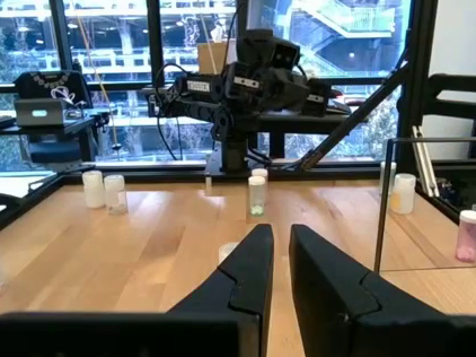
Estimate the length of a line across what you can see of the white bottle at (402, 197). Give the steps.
Real span ≈ 6.5 cm
Edge pixels: (400, 212), (406, 174)
Span in pixels = √((406 − 400)² + (212 − 174)²) = 38 px
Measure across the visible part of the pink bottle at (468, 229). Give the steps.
Real span ≈ 6.6 cm
Edge pixels: (462, 260), (473, 211)
Span in pixels = √((473 − 462)² + (260 − 211)²) = 50 px
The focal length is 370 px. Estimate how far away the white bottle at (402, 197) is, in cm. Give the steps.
Distance from the camera = focal length × real span / span in pixels = 370 × 6.5 / 38 = 63.3 cm
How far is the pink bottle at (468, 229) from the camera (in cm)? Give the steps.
Distance from the camera = focal length × real span / span in pixels = 370 × 6.6 / 50 = 48.8 cm
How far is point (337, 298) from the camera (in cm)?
6.5
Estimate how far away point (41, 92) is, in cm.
263.8
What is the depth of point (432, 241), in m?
0.522
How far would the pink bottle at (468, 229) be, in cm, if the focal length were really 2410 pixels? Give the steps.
Distance from the camera = focal length × real span / span in pixels = 2410 × 6.6 / 50 = 318.1 cm
